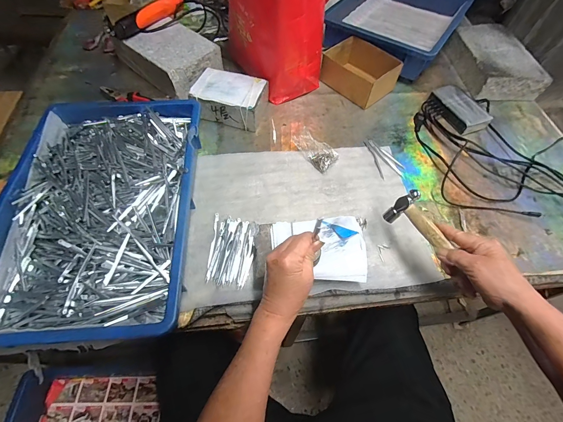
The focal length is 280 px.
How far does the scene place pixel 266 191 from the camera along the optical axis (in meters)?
0.539

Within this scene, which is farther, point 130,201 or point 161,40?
point 161,40

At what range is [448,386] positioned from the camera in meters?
0.821

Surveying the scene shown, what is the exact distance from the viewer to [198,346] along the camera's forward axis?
557 mm

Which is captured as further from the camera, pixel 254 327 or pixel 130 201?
pixel 130 201

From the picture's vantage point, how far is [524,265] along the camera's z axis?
1.538 ft

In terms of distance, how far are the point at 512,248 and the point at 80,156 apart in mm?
742

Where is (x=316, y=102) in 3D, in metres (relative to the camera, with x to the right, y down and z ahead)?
(0.081, -0.253, 0.662)

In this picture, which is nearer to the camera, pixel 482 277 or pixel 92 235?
pixel 482 277

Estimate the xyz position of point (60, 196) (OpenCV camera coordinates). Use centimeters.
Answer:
(-34.3, -2.2, 44.1)

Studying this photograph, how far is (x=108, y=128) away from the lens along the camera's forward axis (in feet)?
1.632

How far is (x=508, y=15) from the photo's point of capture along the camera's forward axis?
1.333m

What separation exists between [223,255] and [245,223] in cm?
6.6

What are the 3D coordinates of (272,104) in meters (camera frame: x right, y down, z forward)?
(-0.021, -0.245, 0.656)

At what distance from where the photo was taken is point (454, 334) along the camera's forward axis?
896mm

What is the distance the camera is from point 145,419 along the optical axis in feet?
1.841

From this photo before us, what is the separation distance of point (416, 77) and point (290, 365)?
0.853 metres

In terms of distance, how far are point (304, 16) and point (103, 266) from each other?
0.539m

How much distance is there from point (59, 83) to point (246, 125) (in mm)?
447

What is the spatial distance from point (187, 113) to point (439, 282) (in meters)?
0.531

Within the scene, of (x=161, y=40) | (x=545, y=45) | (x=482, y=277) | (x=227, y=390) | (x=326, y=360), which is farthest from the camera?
(x=545, y=45)

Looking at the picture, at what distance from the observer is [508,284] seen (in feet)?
1.026

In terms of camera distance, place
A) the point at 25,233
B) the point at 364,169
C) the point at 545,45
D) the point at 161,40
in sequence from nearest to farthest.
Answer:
the point at 25,233 < the point at 364,169 < the point at 161,40 < the point at 545,45
